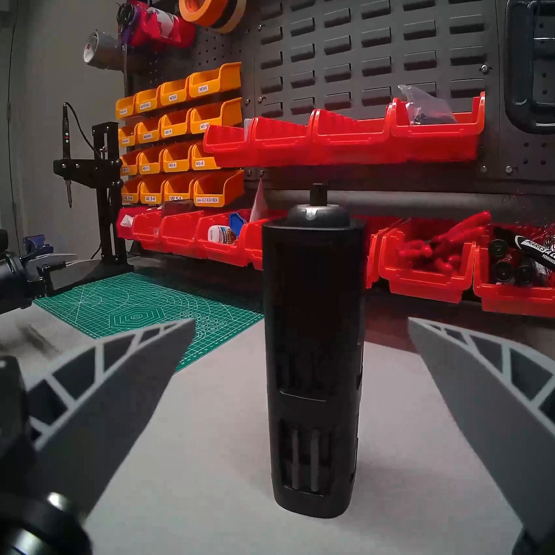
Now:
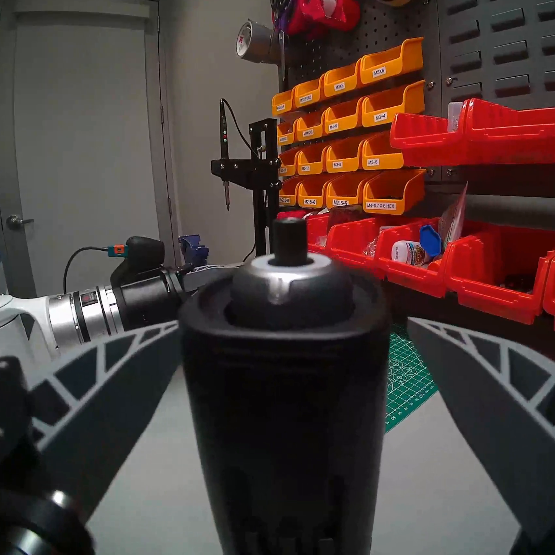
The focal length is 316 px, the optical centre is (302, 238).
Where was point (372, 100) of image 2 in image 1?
[199, 111]
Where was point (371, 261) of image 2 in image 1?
[192, 243]
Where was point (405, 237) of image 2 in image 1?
[218, 223]
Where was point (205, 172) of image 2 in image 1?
[51, 173]
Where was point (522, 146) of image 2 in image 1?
[286, 152]
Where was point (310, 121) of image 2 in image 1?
[149, 126]
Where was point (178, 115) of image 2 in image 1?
[25, 112]
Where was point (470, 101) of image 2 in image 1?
[256, 118]
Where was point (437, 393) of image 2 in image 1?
[239, 336]
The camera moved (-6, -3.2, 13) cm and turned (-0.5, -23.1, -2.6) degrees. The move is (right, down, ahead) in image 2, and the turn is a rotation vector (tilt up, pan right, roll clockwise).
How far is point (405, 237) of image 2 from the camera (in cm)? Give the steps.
In image 1: (218, 223)
Lens distortion: small
With the camera's turn undone = (218, 223) rotated by (0.5, 23.1, 2.6) degrees = (348, 220)
Parallax in x = 348 - 405 = -57 px
Pixels from centre = 348 - 302 = 46 px
Depth = (focal length * move right - pixels from centre * move ahead) / parallax = (316 * (-6) - 46 * 13) / (-57) = (-1896 - 598) / (-57) = -2494 / (-57) = 43.8 cm
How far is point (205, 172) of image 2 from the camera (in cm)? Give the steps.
In image 1: (51, 173)
Lens distortion: too large to triangulate
Depth ~ 169.8 cm
